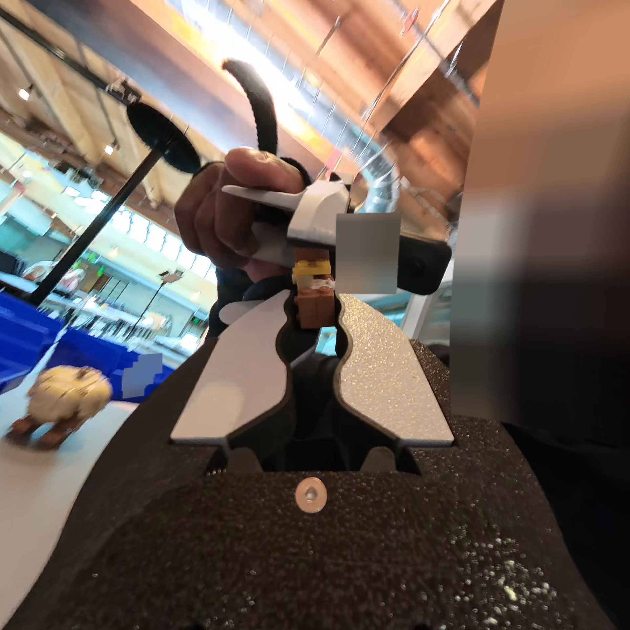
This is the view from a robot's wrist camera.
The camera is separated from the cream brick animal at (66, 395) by 30.5cm.
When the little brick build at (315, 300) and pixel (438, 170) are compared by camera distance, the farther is pixel (438, 170).
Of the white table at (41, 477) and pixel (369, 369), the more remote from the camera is the white table at (41, 477).
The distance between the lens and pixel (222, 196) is 14.7cm.
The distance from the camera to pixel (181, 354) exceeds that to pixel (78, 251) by 332.0cm.
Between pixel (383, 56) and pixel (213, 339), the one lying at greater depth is pixel (383, 56).
